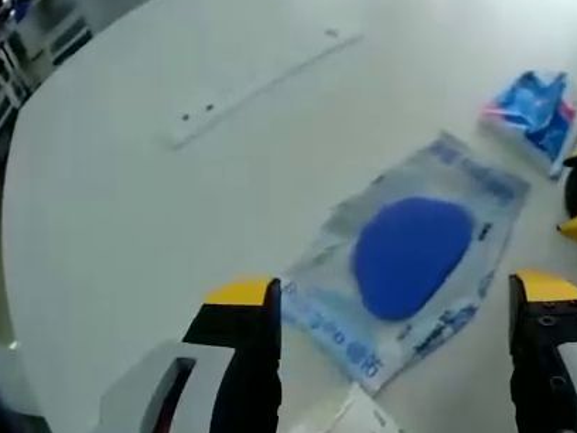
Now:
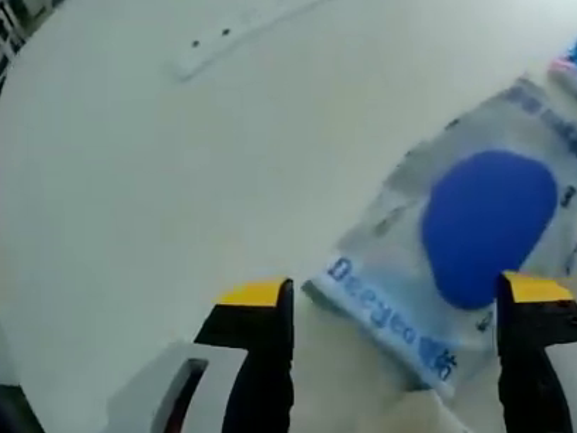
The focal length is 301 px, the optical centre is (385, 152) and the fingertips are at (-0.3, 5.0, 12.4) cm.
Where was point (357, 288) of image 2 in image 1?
[301, 303]
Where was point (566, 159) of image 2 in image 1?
[483, 198]
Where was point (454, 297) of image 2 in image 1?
[379, 312]
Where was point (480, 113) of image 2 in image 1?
[403, 168]
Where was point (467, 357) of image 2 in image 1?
[390, 359]
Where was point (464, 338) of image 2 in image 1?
[387, 344]
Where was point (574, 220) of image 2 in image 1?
[490, 251]
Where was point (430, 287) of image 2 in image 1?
[359, 304]
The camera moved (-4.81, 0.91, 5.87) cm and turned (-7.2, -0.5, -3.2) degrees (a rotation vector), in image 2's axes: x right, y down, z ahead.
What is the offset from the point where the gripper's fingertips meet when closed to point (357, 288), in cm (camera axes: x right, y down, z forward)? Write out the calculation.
Same point in image 1: (301, 303)
Lens distortion: too large to triangulate
Depth ≈ 13.8 cm
Right of the camera ≈ -1.4 cm
Down from the camera ≈ 6.7 cm
From the fingertips = (right, down, depth) - fingertips = (-1.4, 6.7, 13.8) - (-0.3, 5.0, 12.4) = (-1.1, 1.7, 1.4) cm
Between the fingers? maybe
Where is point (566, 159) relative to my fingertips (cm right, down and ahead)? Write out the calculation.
Same point in image 1: (483, 198)
Lens distortion: too large to triangulate
Depth ≈ 19.8 cm
Right of the camera ≈ 13.7 cm
Down from the camera ≈ 0.5 cm
From the fingertips = (right, down, depth) - fingertips = (13.7, 0.5, 19.8) - (-0.3, 5.0, 12.4) = (14.0, -4.5, 7.4) cm
Between the fingers? no
